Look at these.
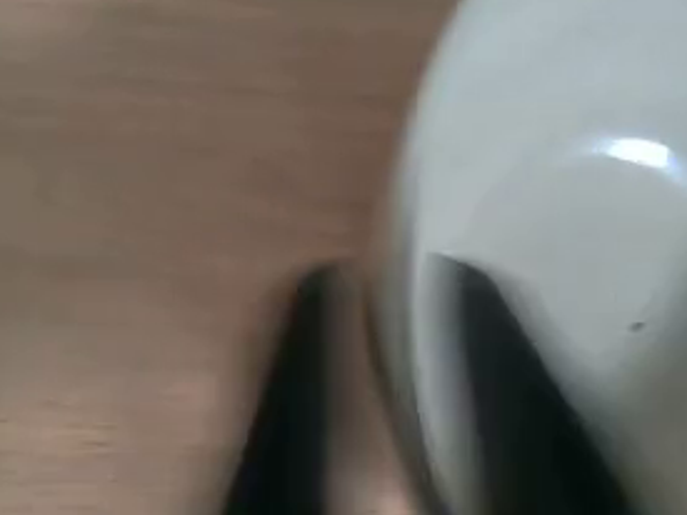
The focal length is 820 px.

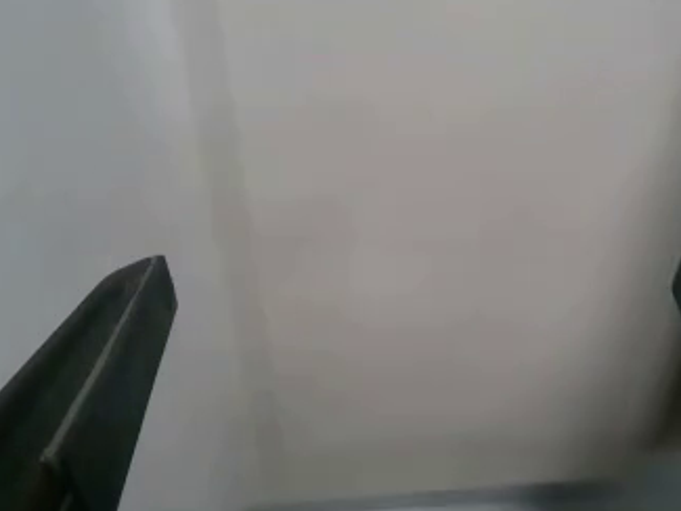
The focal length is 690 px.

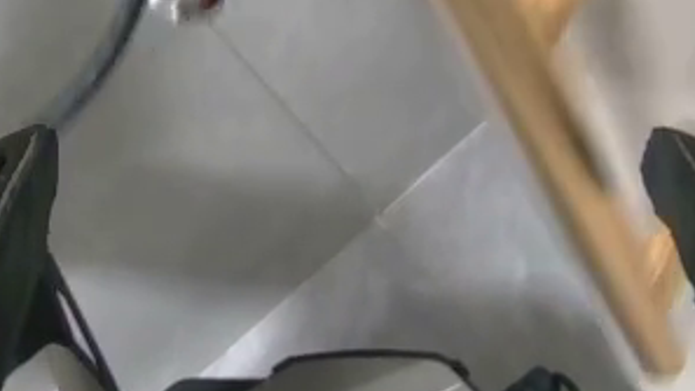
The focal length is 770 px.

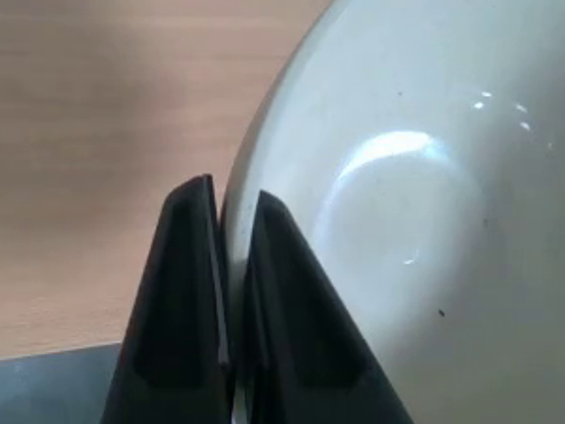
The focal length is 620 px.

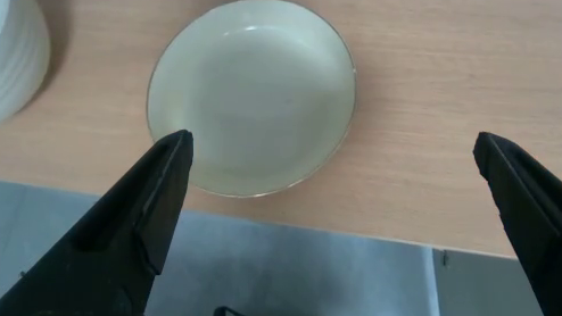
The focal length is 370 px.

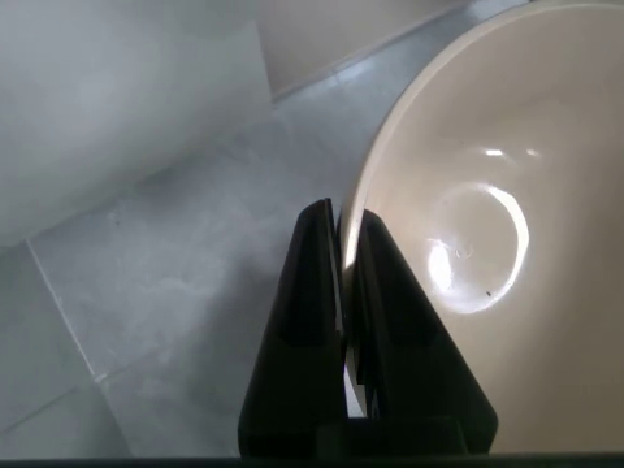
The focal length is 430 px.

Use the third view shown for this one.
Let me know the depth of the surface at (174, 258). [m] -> about 0.885 m
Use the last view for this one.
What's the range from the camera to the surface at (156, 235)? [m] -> about 0.657 m
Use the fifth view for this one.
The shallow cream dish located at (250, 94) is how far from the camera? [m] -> about 0.290 m
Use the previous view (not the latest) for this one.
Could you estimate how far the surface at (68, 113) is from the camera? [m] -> about 0.324 m
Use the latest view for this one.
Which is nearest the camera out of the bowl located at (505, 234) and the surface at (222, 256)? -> the bowl located at (505, 234)
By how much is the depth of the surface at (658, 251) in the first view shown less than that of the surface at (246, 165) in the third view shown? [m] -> 0.686 m
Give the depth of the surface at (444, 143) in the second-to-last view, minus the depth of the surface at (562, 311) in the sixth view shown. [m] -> 0.098 m
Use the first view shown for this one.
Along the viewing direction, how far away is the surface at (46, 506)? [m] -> about 0.164 m
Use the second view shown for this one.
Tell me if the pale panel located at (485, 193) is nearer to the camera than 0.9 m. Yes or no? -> yes
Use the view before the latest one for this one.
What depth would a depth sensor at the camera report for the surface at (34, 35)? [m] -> about 0.291 m
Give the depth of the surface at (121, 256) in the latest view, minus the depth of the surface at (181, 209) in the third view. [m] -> -0.194 m
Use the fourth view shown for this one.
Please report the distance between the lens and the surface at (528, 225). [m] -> about 0.186 m
